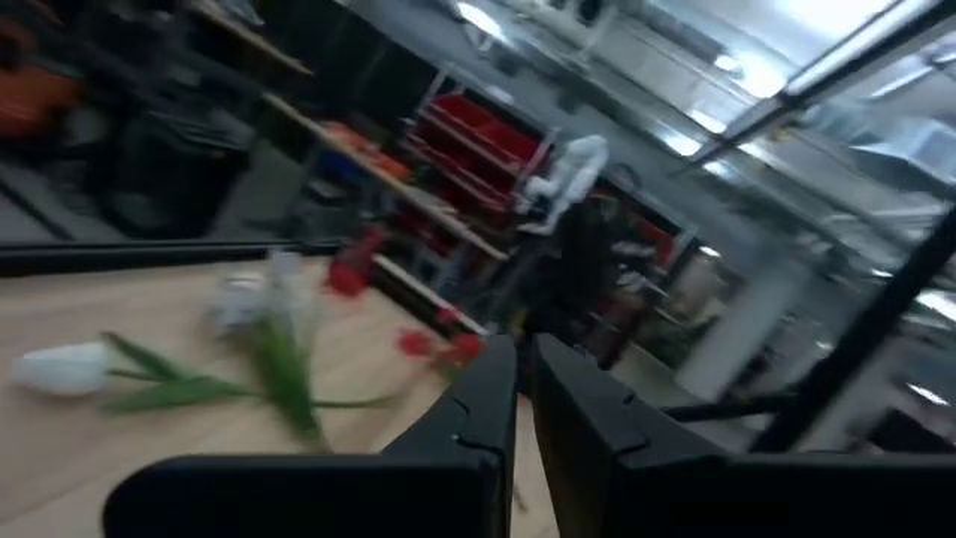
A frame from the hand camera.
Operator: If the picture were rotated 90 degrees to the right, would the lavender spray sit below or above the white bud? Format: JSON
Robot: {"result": "below"}
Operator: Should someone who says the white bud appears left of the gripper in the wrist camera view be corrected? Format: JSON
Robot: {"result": "no"}
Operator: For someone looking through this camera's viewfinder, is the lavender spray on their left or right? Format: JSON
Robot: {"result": "left"}
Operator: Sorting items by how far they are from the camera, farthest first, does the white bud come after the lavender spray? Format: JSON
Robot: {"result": "yes"}
